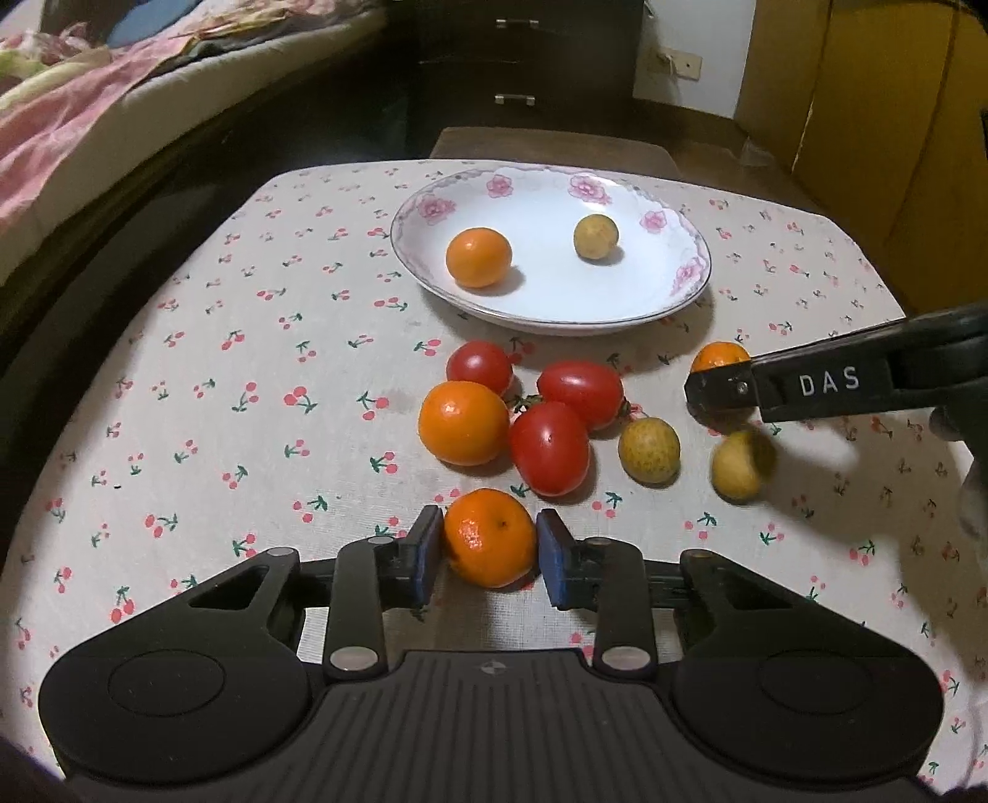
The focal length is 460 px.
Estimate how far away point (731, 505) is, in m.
0.18
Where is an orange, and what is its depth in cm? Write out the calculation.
Pixel: (488, 533)
Edge pixels: (469, 493), (509, 583)
Size in the image = √((509 - 469)² + (583 - 493)²) = 98 px
True size ≈ 3.2 cm
Distance from the camera = focal length · true size / size in the image = 460 · 3.2 / 98 = 15.0 cm
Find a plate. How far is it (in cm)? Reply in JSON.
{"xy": [656, 269], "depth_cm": 26.2}
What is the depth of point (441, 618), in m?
0.15
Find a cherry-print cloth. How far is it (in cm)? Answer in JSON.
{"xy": [252, 411], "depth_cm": 20.3}
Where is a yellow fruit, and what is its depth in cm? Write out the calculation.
Pixel: (649, 444)
Edge pixels: (649, 417), (649, 483)
Size in the image = 483 - 417 = 66 px
True size ≈ 2.7 cm
Distance from the camera = focal length · true size / size in the image = 460 · 2.7 / 66 = 18.8 cm
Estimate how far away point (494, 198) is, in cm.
30.1
